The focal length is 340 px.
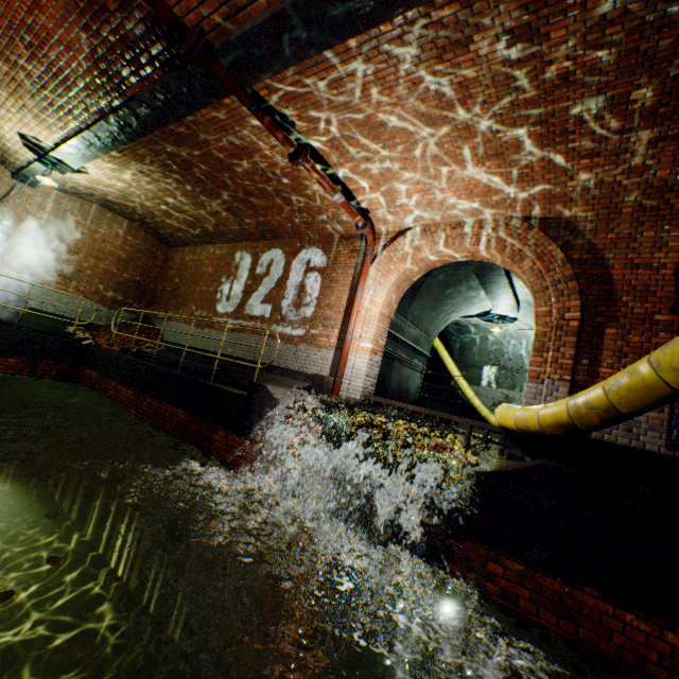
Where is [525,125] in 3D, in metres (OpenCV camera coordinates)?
(2.67, -3.06, 4.86)

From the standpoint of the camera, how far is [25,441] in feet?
31.0

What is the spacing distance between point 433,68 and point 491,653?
662 centimetres

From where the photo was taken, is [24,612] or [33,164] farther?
[33,164]

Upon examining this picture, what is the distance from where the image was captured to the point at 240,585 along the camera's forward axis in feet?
17.5

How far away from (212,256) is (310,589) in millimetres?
10666

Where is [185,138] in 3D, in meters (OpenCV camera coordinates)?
(-3.04, -3.96, 6.69)

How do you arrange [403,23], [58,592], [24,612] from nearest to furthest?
1. [403,23]
2. [24,612]
3. [58,592]

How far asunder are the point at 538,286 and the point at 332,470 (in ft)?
15.8

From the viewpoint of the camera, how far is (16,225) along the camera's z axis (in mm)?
10422

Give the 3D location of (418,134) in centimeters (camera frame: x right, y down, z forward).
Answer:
(128, -331, 548)

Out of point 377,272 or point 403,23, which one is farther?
point 377,272

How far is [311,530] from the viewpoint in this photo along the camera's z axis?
16.7 ft

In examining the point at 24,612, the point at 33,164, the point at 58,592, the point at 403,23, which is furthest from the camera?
the point at 33,164

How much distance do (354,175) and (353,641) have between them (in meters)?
7.66

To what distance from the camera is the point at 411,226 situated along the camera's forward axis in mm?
7797

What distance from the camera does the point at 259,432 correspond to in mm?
5770

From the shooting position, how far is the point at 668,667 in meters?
2.80

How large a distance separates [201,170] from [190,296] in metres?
5.37

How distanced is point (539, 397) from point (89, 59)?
9087mm

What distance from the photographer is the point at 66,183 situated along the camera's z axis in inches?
400

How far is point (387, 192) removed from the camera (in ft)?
23.3

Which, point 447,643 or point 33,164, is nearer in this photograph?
point 447,643
